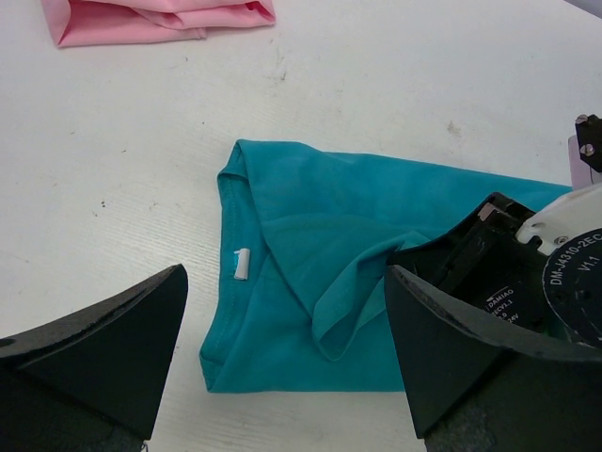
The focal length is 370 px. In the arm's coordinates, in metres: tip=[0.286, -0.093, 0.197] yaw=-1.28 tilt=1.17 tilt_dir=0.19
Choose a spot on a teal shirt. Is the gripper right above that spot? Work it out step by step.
Teal shirt: at (321, 218)
Going straight down, the gripper lands at: (249, 302)
Offset right in the picture ~ 0.061 m
Offset up in the picture ~ 0.076 m
Picture right, in the arm's axes = (cos(yaw), sin(yaw)) = (cos(-1.28), sin(-1.28)) = (0.287, -0.958)
Picture up, in the arm's axes = (-sin(yaw), cos(yaw)) = (0.958, 0.287)
Move = offset right * picture right + offset up * picture up = 0.061 * (0.287, -0.958) + 0.076 * (0.958, 0.287) = (0.090, -0.037) m
Target = tip + move = (0.286, -0.093) + (0.090, -0.037) = (0.376, -0.130) m
Distance to move = sqrt(0.090**2 + (-0.037)**2) = 0.097 m
Lined up (within 0.02 m)? 0.097 >= 0.02, so no
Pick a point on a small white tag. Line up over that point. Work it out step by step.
Small white tag: at (243, 254)
Going straight down, the gripper lands at: (249, 302)
Offset right in the picture ~ -0.007 m
Offset up in the picture ~ 0.041 m
Picture right, in the arm's axes = (cos(yaw), sin(yaw)) = (cos(-1.28), sin(-1.28)) = (0.287, -0.958)
Picture up, in the arm's axes = (-sin(yaw), cos(yaw)) = (0.958, 0.287)
Move = offset right * picture right + offset up * picture up = -0.007 * (0.287, -0.958) + 0.041 * (0.958, 0.287) = (0.037, 0.018) m
Target = tip + move = (0.286, -0.093) + (0.037, 0.018) = (0.323, -0.075) m
Distance to move = sqrt(0.037**2 + 0.018**2) = 0.041 m
Lined up before moving (within 0.02 m)? 0.041 >= 0.02, so no
